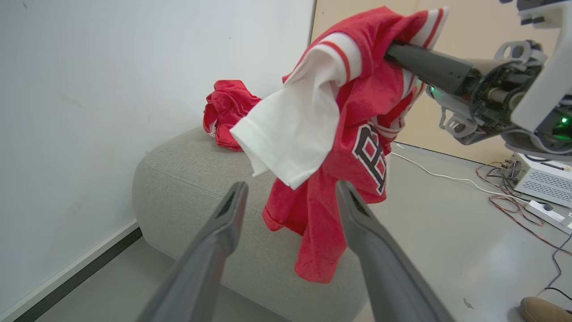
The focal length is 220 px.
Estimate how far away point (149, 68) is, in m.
0.556
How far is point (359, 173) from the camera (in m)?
0.186
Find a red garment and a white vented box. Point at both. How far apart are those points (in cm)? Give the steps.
Red garment: pixel (231, 101), depth: about 46.4 cm
White vented box: pixel (529, 180), depth: about 104.1 cm
Offset across the image: about 136.5 cm
Depth offset = 104.1 - 46.4 = 57.7 cm
Straight-line distance = sqrt(offset across the image^2 + depth offset^2) = sqrt(136.5^2 + 57.7^2) = 148.2 cm
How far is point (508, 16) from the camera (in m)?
0.979
